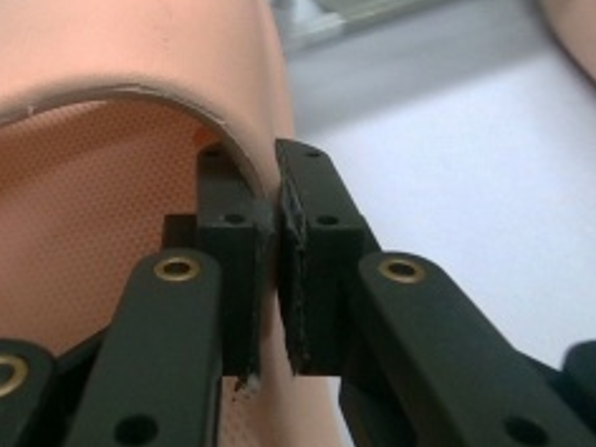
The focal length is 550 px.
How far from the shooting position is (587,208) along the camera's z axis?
0.222 metres

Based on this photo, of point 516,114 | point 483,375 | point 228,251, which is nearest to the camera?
point 483,375

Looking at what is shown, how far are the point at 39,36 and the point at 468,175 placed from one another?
173 mm

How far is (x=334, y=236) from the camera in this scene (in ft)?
0.273

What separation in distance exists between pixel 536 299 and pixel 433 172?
58 millimetres

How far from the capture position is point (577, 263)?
0.212 metres

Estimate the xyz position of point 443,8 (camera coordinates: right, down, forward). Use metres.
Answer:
(0.067, -0.101, 0.264)

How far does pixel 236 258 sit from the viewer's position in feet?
0.272

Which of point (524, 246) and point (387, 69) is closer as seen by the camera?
point (524, 246)

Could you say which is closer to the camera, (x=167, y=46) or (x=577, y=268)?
(x=167, y=46)

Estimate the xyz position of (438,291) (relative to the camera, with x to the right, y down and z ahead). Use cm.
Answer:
(1.8, 0.9, 7.5)

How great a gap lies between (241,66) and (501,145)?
151 mm

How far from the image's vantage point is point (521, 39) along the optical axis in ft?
0.849

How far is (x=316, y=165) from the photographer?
0.103 metres

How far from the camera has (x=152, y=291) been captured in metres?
0.070

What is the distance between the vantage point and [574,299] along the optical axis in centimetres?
20.6

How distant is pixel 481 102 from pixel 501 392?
0.202m

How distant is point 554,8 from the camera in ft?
0.827

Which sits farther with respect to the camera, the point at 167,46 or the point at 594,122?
the point at 594,122

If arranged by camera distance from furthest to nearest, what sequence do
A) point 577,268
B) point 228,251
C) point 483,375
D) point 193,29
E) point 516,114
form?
point 516,114, point 577,268, point 193,29, point 228,251, point 483,375

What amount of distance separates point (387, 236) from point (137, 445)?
0.164 metres

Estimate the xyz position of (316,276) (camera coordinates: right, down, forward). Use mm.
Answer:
(2, 8, 84)
